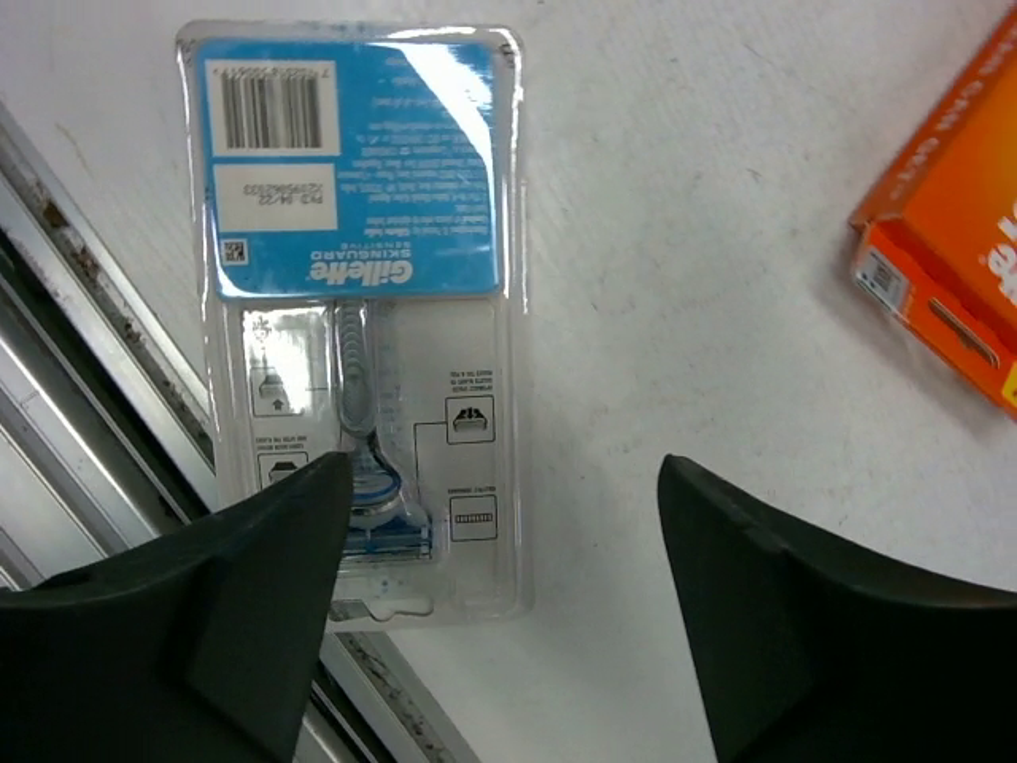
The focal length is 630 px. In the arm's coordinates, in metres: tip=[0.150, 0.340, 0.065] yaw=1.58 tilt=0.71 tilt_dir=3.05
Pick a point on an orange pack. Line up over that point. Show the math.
Orange pack: at (938, 221)
Where the gripper would land: (479, 406)
Error right in the picture ≈ 0.143 m
Error up in the picture ≈ 0.061 m
Picture right, in the arm's axes = (cos(yaw), sin(yaw)) = (cos(1.58), sin(1.58)) = (-0.009, 1.000)
Picture up, in the arm's axes = (-sin(yaw), cos(yaw)) = (-1.000, -0.009)
Move = error right * picture right + error up * picture up = 0.143 * (-0.009, 1.000) + 0.061 * (-1.000, -0.009) = (-0.062, 0.142) m
New position = tip + move = (0.150, 0.340) + (-0.062, 0.142) = (0.088, 0.482) m
Distance to move = sqrt((-0.062)^2 + 0.142^2) = 0.155 m
Already lined up (within 0.02 m)? 0.155 >= 0.02, so no
